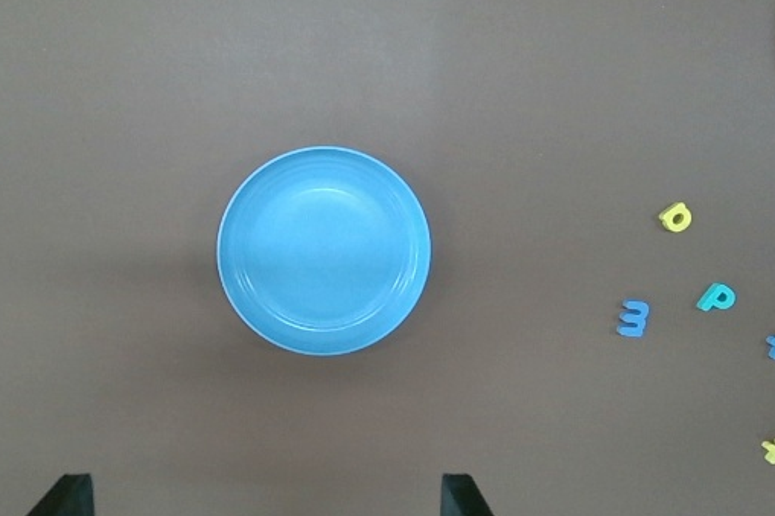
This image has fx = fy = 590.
1. Should the gripper go up or down in the onboard camera view so it's aimed squarely at the blue plate located at (323, 241)?
Up
2. does the gripper need to shift left to line up with the blue plate located at (323, 241)
Nope
3. What's the range from the camera to the blue plate located at (323, 241)? Report lengths in centimeters.
56.0 cm
